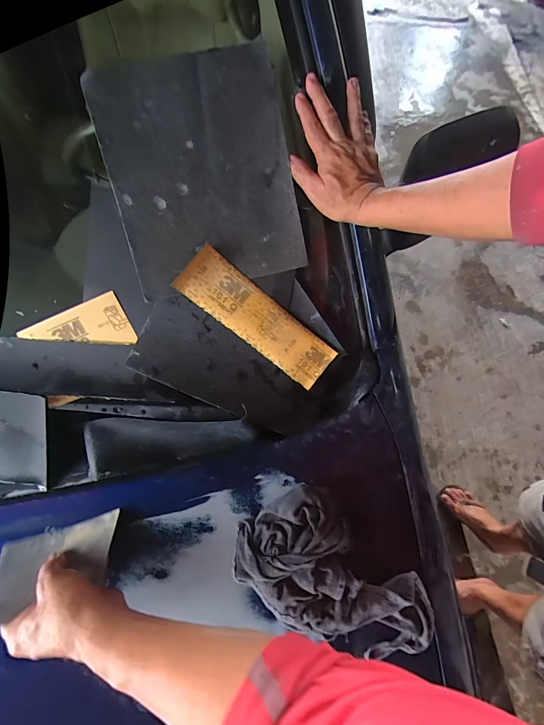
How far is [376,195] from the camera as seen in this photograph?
41.7 cm

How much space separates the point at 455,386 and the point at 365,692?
191.2 centimetres

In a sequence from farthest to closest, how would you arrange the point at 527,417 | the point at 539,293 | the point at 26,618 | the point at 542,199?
1. the point at 539,293
2. the point at 527,417
3. the point at 26,618
4. the point at 542,199

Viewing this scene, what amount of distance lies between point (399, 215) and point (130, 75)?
15.05 inches

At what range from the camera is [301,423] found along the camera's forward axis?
0.490 m

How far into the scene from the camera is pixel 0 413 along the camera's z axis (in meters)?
0.452

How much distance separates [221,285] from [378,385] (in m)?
0.276

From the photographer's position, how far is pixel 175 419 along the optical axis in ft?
1.539

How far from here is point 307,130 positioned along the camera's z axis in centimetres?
44.3

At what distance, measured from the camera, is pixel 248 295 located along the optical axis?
47.6cm

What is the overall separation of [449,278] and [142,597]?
2.389 m

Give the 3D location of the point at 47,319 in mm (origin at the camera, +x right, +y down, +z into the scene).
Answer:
(-312, -59, 469)

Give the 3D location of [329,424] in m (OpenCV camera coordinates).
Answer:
(0.082, 0.089, 0.481)

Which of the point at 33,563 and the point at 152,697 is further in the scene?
the point at 33,563

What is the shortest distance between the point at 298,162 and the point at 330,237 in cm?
15.3

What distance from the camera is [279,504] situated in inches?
16.58

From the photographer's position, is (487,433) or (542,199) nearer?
(542,199)

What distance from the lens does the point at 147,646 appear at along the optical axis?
0.936 feet

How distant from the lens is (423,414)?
5.854 feet

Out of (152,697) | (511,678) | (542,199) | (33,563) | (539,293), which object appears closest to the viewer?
(152,697)

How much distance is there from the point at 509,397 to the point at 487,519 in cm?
101.7

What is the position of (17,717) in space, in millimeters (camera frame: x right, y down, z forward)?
(-291, 406, 386)

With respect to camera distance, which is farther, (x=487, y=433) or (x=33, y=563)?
(x=487, y=433)
